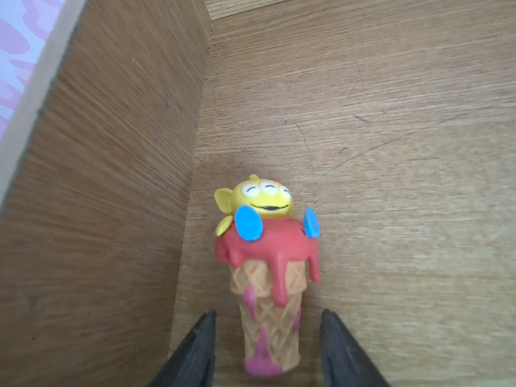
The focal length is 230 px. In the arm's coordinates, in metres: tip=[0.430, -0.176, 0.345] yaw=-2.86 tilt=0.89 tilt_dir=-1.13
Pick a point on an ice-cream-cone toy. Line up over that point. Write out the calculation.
Ice-cream-cone toy: at (268, 276)
Going straight down, the gripper lands at: (267, 324)
Gap right in the image ≈ 0.005 m
Gap up in the image ≈ 0.015 m
Image right, in the arm's axes = (cos(yaw), sin(yaw)) = (cos(-2.86), sin(-2.86)) = (-0.961, -0.278)
Image up, in the arm's axes = (-sin(yaw), cos(yaw)) = (0.278, -0.961)
Move = gap right × image right + gap up × image up = 0.005 × (-0.961, -0.278) + 0.015 × (0.278, -0.961) = (-0.001, -0.016) m
New position = tip + move = (0.430, -0.176) + (-0.001, -0.016) = (0.429, -0.192) m
Length of the move = √((-0.001)² + (-0.016)²) = 0.016 m
Lined up before moving (within 0.02 m)? 0.016 < 0.02, so yes
